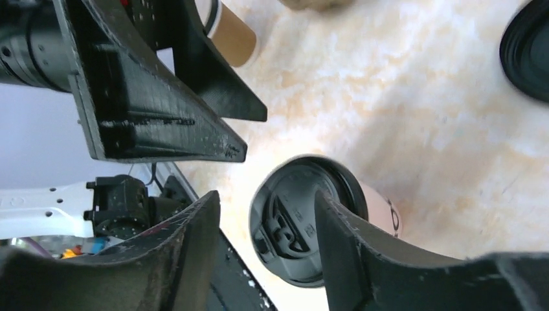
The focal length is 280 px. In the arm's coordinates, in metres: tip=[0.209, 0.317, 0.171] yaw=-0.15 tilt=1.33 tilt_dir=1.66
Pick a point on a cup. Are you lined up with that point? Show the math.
Cup: pixel (233, 37)
Going straight down, the gripper lands at: (310, 206)
Offset right in the image ≈ -0.164 m
Offset up in the image ≈ 0.284 m
Image right, in the arm's axes = (cos(yaw), sin(yaw)) = (cos(-0.15), sin(-0.15)) = (0.989, -0.149)
Image up, in the arm's axes = (-sin(yaw), cos(yaw)) = (0.149, 0.989)
Move = offset right × image right + offset up × image up = -0.164 × (0.989, -0.149) + 0.284 × (0.149, 0.989) = (-0.120, 0.305) m
Goal = tip + move = (0.209, 0.317) + (-0.120, 0.305) = (0.089, 0.622) m
Distance to move = √((-0.120)² + 0.305²) = 0.328 m
Lined up (within 0.02 m)? 0.328 ≥ 0.02, so no
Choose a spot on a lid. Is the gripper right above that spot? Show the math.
Lid: pixel (283, 226)
Going straight down, the gripper lands at: (310, 206)
Offset right in the image ≈ -0.023 m
Offset up in the image ≈ -0.011 m
Image right, in the arm's axes = (cos(yaw), sin(yaw)) = (cos(-0.15), sin(-0.15)) = (0.989, -0.149)
Image up, in the arm's axes = (-sin(yaw), cos(yaw)) = (0.149, 0.989)
Move = offset right × image right + offset up × image up = -0.023 × (0.989, -0.149) + (-0.011) × (0.149, 0.989) = (-0.024, -0.007) m
Goal = tip + move = (0.209, 0.317) + (-0.024, -0.007) = (0.185, 0.310) m
Distance to move = √((-0.024)² + (-0.007)²) = 0.025 m
Lined up (within 0.02 m)? 0.025 ≥ 0.02, so no
